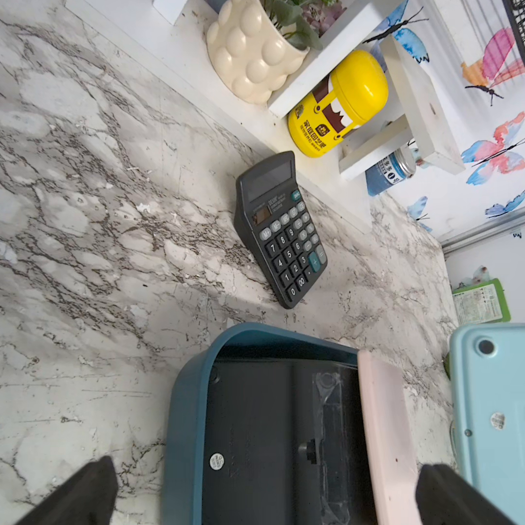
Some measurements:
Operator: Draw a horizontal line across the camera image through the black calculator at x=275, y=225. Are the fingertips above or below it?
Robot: Below
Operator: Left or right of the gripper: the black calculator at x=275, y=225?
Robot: Right
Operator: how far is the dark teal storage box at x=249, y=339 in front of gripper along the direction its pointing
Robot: Around 5.7 in
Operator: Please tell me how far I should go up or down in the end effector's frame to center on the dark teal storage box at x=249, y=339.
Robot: Down: 2.1 in
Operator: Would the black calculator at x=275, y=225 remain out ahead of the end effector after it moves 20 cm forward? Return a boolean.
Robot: True
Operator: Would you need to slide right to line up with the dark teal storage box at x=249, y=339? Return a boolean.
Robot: False
